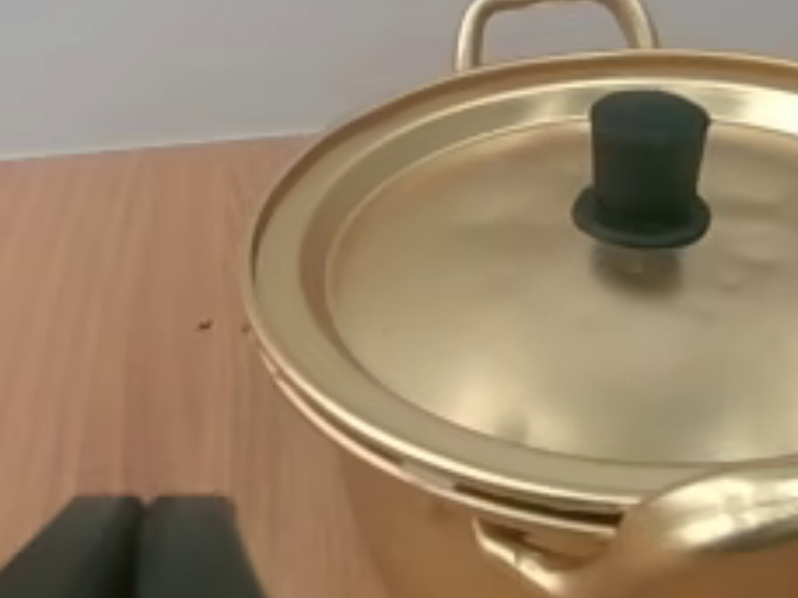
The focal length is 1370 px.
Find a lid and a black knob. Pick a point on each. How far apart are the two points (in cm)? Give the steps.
Lid: pixel (586, 278), depth ~ 26.2 cm
Black knob: pixel (645, 131), depth ~ 26.5 cm
Difference across the image ~ 3.1 cm
Depth difference = 26.5 - 26.2 = 0.3 cm
Straight-line distance = sqrt(difference across the image**2 + depth difference**2) = sqrt(3.1**2 + 0.3**2) = 3.1 cm
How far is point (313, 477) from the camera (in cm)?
33.6
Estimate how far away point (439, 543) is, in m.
0.250
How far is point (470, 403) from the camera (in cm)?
24.3
